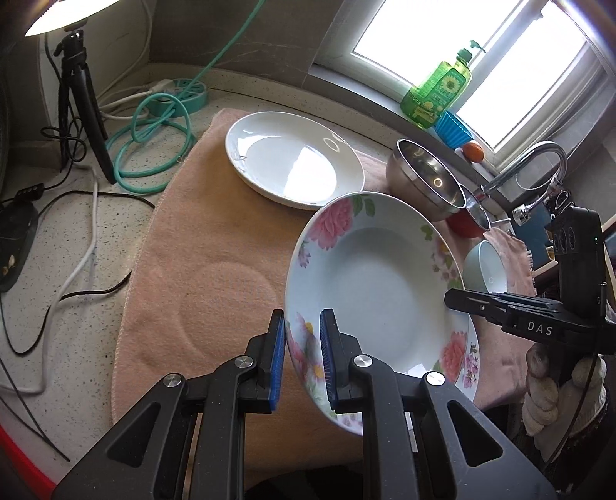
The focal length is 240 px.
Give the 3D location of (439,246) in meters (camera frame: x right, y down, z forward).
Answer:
(0.124, -0.008, 0.192)

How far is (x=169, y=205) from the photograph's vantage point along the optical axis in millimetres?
201

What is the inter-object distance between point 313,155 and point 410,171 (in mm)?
138

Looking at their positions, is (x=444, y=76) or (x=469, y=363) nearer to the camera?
(x=469, y=363)

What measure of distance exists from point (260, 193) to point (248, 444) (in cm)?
23.2

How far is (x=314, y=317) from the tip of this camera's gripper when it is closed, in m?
0.007

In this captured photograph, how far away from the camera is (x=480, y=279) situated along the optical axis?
26.9 centimetres

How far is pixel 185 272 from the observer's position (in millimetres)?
189

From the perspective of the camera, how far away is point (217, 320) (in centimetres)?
18.3

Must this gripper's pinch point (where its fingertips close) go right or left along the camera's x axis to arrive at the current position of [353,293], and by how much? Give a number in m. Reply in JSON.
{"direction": "right", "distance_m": 0.036}

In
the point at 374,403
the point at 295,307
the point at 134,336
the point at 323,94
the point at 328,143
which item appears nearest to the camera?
the point at 374,403

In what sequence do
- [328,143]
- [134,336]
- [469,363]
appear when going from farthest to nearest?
[328,143] > [469,363] > [134,336]

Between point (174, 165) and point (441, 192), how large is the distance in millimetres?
415

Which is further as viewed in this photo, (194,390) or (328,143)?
(328,143)

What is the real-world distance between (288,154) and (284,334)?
25.9cm

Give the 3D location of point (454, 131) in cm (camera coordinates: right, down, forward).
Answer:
(38.4, -31.7, 45.2)

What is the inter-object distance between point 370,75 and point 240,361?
63.3cm

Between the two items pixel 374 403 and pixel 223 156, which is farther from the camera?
pixel 223 156

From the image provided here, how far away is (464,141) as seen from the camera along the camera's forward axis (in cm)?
46.4

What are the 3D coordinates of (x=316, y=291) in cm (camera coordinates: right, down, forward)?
(0.8, 2.2, 14.3)

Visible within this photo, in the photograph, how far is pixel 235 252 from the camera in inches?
8.44

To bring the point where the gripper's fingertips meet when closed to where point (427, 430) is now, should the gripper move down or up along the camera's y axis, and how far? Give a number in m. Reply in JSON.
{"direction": "down", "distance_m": 0.020}

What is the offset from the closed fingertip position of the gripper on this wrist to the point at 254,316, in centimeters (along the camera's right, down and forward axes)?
(-4.2, 1.8, 6.6)

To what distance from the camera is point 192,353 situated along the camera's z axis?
0.535ft

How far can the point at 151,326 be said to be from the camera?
0.513ft

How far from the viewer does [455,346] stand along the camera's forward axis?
0.167 m

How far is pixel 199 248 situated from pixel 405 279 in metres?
0.187
